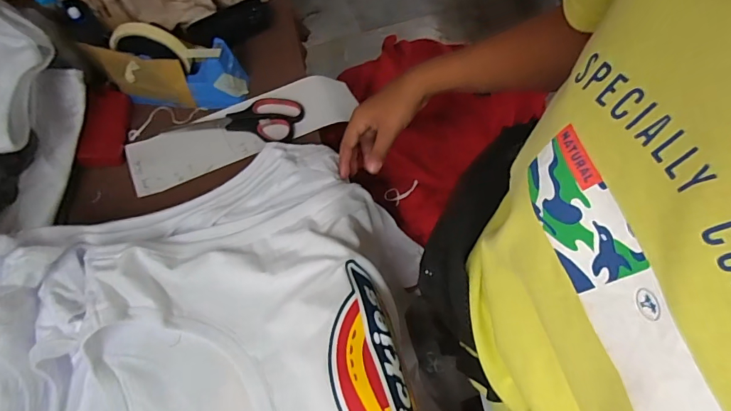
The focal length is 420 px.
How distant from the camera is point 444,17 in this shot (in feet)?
5.326

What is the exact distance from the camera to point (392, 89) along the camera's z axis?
47.4cm

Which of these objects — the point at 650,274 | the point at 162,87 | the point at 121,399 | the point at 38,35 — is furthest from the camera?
the point at 162,87

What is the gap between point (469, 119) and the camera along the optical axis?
31.12 inches

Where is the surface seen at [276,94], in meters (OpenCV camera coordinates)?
(-0.118, -0.146, 0.562)

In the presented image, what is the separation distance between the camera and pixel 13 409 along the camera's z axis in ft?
1.251

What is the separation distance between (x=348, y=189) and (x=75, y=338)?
0.990 ft

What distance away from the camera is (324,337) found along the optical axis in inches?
16.39

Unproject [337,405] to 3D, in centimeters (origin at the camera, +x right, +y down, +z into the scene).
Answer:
(-2.6, 18.5, 39.2)

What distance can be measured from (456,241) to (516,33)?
0.709ft

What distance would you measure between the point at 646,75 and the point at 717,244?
7.7 cm

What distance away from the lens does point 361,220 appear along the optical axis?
1.690 ft

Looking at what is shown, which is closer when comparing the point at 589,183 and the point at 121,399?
the point at 589,183

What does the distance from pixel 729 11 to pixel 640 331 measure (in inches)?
5.17

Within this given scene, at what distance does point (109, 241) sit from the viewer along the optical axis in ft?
1.445

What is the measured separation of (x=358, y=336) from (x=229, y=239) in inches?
6.75

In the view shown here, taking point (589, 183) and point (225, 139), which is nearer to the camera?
point (589, 183)

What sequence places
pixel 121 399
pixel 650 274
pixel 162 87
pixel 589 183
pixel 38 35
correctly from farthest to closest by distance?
pixel 162 87
pixel 38 35
pixel 121 399
pixel 589 183
pixel 650 274

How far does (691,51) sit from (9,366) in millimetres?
521

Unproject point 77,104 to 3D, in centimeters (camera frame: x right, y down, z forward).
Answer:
(-33.4, -11.7, 49.3)

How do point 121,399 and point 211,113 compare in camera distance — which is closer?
point 121,399

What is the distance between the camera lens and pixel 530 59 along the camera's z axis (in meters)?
0.426

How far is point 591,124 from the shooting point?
204mm
